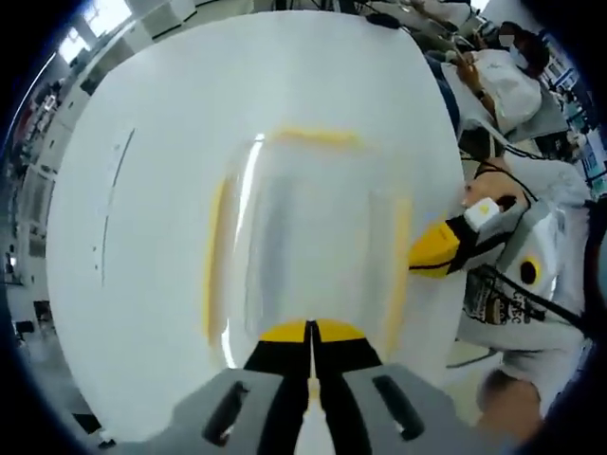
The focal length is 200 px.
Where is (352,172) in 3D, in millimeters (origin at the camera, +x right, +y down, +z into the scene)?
(51, -61, 220)

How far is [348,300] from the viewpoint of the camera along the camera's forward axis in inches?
7.88

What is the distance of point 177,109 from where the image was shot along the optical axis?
0.241 meters

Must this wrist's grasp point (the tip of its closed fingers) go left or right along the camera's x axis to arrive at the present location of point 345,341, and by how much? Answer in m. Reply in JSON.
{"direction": "right", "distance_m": 0.019}

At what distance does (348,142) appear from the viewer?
0.742ft

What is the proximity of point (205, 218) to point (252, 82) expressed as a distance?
0.721ft

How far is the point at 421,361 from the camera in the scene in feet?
0.608

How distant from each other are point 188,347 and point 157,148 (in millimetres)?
294

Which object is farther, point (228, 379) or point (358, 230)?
point (358, 230)

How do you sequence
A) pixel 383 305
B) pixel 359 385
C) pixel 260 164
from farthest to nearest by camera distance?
pixel 260 164
pixel 383 305
pixel 359 385

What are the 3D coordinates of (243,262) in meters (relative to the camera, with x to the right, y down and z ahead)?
(-0.070, 0.038, 0.206)

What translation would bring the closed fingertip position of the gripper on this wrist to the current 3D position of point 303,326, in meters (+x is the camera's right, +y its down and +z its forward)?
(0.001, 0.001, -0.029)

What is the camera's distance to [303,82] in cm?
24.3

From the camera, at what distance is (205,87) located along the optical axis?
0.809ft

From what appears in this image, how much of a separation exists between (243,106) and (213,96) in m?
0.068

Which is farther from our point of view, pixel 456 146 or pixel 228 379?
pixel 456 146

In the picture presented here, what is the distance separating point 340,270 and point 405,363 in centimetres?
15.6

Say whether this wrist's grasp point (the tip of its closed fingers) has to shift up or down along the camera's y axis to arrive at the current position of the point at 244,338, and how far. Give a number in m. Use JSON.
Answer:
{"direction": "down", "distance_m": 0.078}

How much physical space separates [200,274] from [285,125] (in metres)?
0.209

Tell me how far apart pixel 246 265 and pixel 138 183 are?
0.736ft

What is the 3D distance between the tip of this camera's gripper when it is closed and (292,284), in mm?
80

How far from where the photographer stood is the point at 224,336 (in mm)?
194

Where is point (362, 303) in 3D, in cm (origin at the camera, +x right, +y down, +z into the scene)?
(5.9, 8.3, 19.9)

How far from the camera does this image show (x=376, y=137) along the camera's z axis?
0.228m

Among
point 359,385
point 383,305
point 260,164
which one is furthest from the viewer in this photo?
point 260,164

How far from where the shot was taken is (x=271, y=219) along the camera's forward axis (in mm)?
213
